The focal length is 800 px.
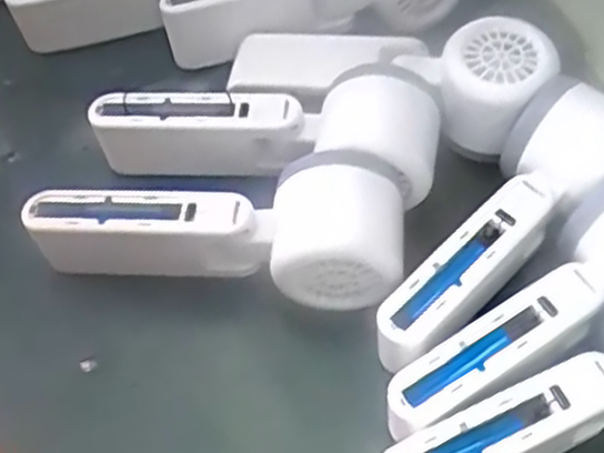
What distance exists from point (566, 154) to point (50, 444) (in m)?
0.26

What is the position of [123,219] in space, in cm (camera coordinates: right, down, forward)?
(-7.8, -0.3, 35.5)

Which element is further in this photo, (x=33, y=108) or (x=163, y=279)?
(x=33, y=108)

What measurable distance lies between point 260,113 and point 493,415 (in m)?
0.17

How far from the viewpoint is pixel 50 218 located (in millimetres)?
359

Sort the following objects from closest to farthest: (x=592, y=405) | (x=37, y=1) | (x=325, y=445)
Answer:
(x=592, y=405)
(x=325, y=445)
(x=37, y=1)

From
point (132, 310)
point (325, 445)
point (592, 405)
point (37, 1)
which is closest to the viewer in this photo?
point (592, 405)

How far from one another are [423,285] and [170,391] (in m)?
0.12

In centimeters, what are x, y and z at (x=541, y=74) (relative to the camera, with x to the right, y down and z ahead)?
(11.5, -7.3, 37.9)

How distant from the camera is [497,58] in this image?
1.263 feet

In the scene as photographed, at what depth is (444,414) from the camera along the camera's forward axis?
12.02 inches

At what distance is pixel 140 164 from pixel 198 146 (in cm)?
3.4

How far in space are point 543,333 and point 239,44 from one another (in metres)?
0.23

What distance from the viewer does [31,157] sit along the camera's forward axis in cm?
42.4

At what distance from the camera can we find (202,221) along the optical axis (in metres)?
0.35

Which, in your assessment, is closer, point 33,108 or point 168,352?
point 168,352

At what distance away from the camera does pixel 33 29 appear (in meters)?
0.45

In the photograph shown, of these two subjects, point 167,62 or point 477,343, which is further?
point 167,62

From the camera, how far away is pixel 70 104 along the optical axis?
442mm

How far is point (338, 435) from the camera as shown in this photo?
13.29 inches

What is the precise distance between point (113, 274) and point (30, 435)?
80mm

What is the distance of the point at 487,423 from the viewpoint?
11.81 inches

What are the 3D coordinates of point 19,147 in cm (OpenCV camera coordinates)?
(-14.6, -4.1, 42.1)
